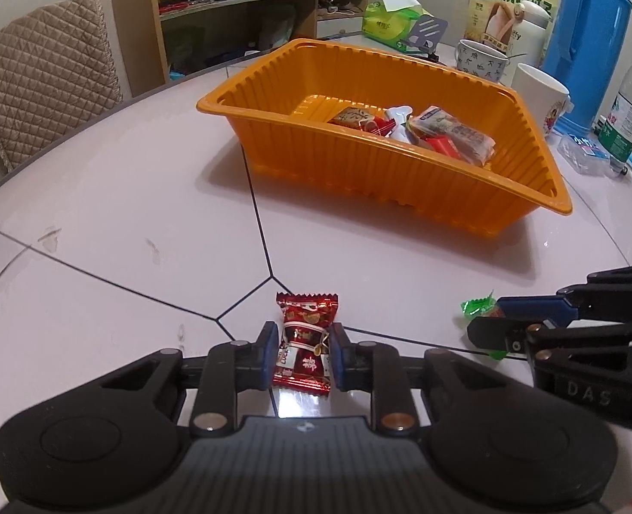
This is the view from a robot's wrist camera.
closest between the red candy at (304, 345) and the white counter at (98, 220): the red candy
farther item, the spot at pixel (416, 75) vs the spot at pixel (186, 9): the spot at pixel (186, 9)
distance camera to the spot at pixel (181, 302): 185 millimetres
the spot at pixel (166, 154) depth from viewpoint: 275 millimetres
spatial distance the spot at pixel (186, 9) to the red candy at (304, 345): 896 millimetres
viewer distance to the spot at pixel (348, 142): 195 millimetres
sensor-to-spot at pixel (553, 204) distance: 162 millimetres
